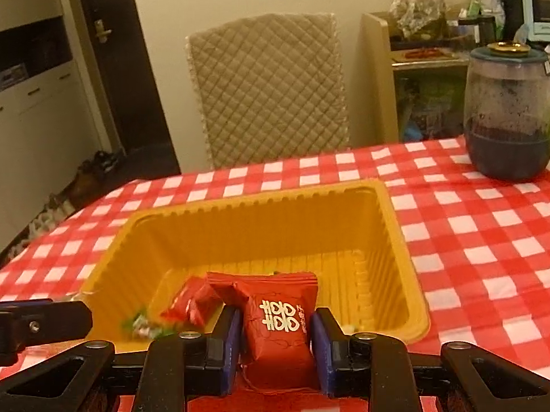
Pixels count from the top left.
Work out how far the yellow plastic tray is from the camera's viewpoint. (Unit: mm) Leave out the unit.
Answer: 429
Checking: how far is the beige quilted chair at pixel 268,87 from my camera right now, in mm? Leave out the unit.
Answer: 1179
